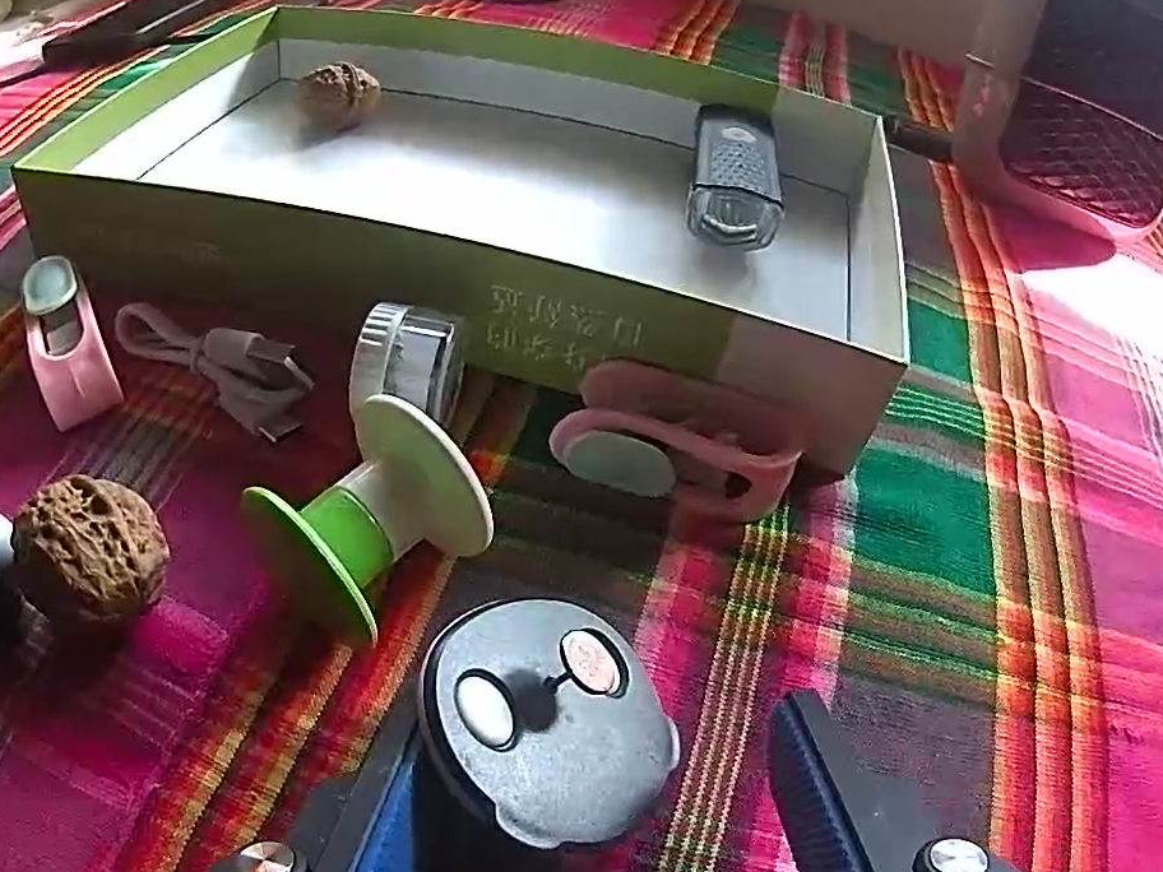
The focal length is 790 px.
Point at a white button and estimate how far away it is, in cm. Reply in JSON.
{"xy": [482, 700], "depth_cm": 10.5}
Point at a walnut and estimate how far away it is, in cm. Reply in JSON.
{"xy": [86, 538], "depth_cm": 11.2}
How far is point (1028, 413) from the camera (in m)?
0.200
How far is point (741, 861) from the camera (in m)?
0.119
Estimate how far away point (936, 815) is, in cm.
12.7
